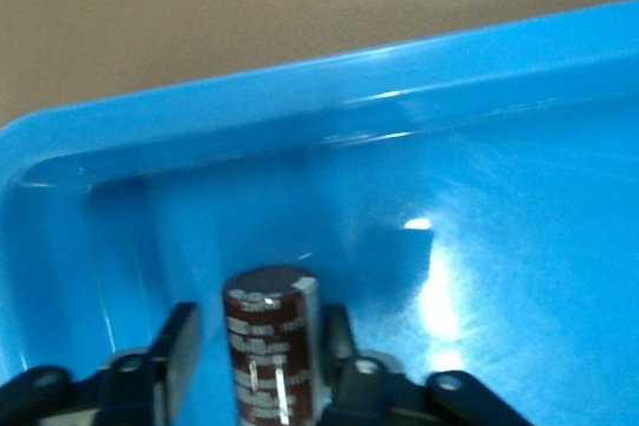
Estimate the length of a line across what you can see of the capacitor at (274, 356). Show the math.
Real size: about 2.6 cm
Edges: (230, 361), (320, 351)
Size in pixels = sqrt((320 - 230)^2 + (361 - 351)^2) = 91 px
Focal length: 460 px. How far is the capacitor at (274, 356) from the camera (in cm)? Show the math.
Distance from the camera = focal length * real size / size in pixels = 460 * 2.6 / 91 = 13.1 cm
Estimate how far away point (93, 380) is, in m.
0.118
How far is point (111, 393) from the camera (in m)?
0.103
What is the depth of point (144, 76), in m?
0.153
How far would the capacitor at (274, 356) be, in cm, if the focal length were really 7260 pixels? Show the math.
Distance from the camera = focal length * real size / size in pixels = 7260 * 2.6 / 91 = 207.4 cm
